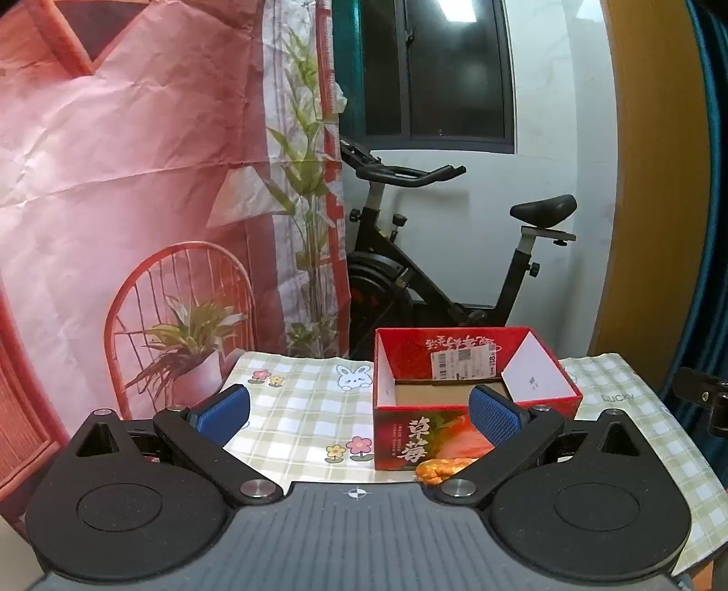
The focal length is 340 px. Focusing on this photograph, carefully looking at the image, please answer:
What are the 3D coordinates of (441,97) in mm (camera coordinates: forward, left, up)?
(1326, -384, 981)

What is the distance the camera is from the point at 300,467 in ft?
1.58

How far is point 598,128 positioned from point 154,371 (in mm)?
1430

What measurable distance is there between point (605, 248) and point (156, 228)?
1207mm

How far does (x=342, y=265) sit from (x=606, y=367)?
2.989 ft

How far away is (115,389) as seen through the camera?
461mm

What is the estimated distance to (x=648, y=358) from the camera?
721mm

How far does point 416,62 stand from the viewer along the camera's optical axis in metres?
1.30

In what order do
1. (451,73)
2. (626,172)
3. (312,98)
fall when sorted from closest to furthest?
(626,172) → (312,98) → (451,73)

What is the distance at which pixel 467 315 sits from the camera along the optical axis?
3.470 ft

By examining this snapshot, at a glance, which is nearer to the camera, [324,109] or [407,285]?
[324,109]

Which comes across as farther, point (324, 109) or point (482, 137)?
point (482, 137)

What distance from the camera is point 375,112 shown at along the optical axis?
1501 millimetres

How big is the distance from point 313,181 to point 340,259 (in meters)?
0.32

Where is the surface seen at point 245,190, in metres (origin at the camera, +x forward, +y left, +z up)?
(0.713, 0.258, 0.269)

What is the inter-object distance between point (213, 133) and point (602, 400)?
38.24 inches

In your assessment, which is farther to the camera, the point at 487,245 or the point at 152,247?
the point at 487,245

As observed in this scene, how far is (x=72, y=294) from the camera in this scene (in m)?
0.37

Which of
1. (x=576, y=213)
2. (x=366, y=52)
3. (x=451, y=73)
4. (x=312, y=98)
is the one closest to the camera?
(x=312, y=98)

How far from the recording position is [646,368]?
732 millimetres

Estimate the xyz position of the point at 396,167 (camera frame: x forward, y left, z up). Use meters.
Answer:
(1.311, -0.155, 0.581)

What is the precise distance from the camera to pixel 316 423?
1.884 ft

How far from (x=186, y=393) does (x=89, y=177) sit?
1.496ft
